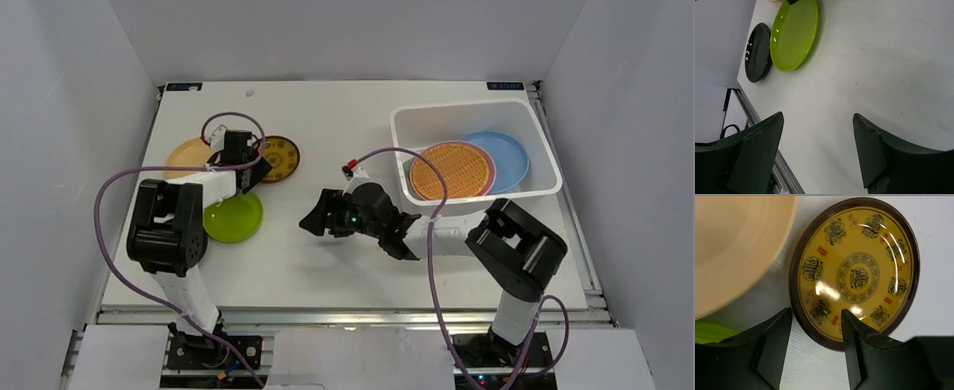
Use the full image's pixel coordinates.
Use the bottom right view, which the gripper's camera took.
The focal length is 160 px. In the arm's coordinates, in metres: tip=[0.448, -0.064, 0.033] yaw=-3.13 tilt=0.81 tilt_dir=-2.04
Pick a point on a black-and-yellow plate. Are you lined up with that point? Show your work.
Black-and-yellow plate: pixel (854, 272)
Where the gripper would land if lowered straight down: (813, 310)
Error right in the image ≈ 0.045 m
Error up in the image ≈ 0.035 m
Image right, in the arm's axes = (cos(yaw), sin(yaw)) = (cos(-3.13), sin(-3.13)) = (-1.000, -0.012)
Image up, in the arm's axes = (-sin(yaw), cos(yaw)) = (0.012, -1.000)
Move = error right * image right + error up * image up = 0.045 * (-1.000, -0.012) + 0.035 * (0.012, -1.000) = (-0.045, -0.036) m
Goal = tip + move = (0.448, -0.064) + (-0.045, -0.036) = (0.403, -0.100) m
Distance to move = sqrt((-0.045)^2 + (-0.036)^2) = 0.058 m
Lined up (within 0.02 m)? 0.058 >= 0.02, so no
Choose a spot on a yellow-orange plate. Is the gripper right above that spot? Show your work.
Yellow-orange plate: pixel (735, 248)
Where the gripper would land if lowered straight down: (813, 310)
Error right in the image ≈ -0.062 m
Error up in the image ≈ 0.057 m
Image right, in the arm's axes = (cos(yaw), sin(yaw)) = (cos(-3.13), sin(-3.13)) = (-1.000, -0.012)
Image up, in the arm's axes = (-sin(yaw), cos(yaw)) = (0.012, -1.000)
Move = error right * image right + error up * image up = -0.062 * (-1.000, -0.012) + 0.057 * (0.012, -1.000) = (0.063, -0.056) m
Goal = tip + move = (0.448, -0.064) + (0.063, -0.056) = (0.511, -0.120) m
Distance to move = sqrt(0.063^2 + (-0.056)^2) = 0.084 m
Lined up (within 0.02 m)? 0.084 >= 0.02, so no
